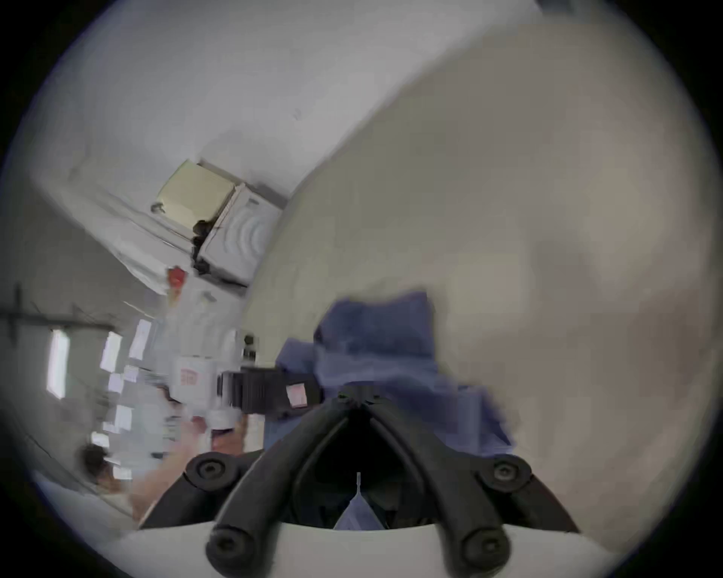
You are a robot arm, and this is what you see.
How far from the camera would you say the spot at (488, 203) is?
Estimated at 198 mm.
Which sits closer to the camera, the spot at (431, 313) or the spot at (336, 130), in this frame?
The spot at (431, 313), by the look of it.
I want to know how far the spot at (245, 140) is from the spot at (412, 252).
Approximately 1340 mm.
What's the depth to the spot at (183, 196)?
It's 940 mm away.
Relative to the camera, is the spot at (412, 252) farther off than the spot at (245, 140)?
nope
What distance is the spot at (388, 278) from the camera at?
Close to 268 mm.
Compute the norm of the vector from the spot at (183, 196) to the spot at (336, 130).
Looks like 1007 mm.
